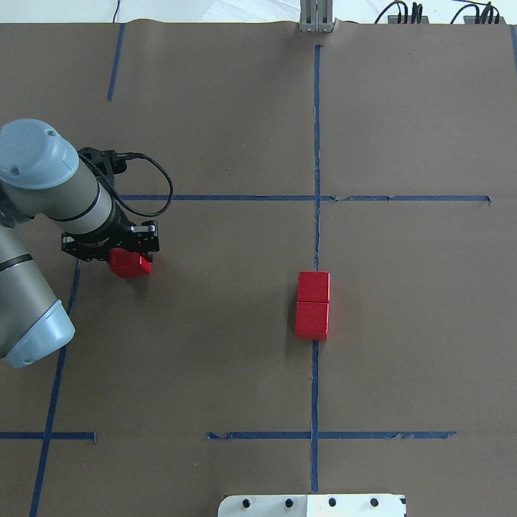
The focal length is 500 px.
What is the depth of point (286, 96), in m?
0.976
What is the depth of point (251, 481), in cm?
73.3
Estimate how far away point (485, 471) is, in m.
0.739
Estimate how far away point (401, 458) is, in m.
0.742
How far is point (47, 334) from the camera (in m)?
0.553
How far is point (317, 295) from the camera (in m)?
0.779
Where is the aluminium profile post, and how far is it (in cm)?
(316, 16), 99.2 cm
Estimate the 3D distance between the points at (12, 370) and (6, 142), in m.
0.432
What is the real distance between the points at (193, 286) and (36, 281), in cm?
29.4
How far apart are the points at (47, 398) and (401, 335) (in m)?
0.558
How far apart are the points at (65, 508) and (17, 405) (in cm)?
17.3
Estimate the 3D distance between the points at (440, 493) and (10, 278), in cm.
62.9
